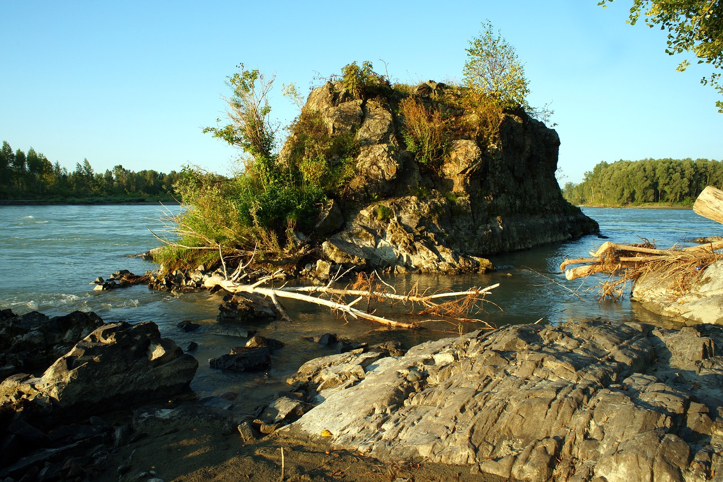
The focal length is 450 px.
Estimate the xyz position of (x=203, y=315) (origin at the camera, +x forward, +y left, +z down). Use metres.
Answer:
(11.55, 4.09, 1.93)

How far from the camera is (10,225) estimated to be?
35531 mm

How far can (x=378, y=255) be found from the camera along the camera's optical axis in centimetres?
1728

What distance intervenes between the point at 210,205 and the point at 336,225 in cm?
489

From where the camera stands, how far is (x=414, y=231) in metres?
18.0

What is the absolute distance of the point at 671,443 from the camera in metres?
3.72

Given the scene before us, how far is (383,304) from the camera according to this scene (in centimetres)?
1255

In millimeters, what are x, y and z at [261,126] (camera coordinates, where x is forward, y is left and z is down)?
(19406, 4324, -4973)

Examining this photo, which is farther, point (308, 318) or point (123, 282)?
point (123, 282)

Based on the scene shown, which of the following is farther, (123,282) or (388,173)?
(388,173)

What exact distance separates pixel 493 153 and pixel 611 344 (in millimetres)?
18827

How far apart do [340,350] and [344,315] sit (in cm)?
242

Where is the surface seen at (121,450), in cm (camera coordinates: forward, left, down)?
(512, 275, 240)

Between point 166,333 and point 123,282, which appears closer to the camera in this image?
point 166,333

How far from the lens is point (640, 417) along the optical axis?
4066 millimetres

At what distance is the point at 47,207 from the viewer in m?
70.1

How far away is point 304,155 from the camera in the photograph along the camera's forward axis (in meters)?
19.6

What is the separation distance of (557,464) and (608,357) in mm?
1997

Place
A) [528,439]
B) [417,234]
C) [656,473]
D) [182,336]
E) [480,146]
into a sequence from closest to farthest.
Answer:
[656,473] < [528,439] < [182,336] < [417,234] < [480,146]

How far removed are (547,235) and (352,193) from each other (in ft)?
47.0

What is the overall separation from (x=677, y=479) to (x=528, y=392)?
1431mm

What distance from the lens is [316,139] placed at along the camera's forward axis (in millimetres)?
20406

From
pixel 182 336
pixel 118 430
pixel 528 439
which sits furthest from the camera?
pixel 182 336
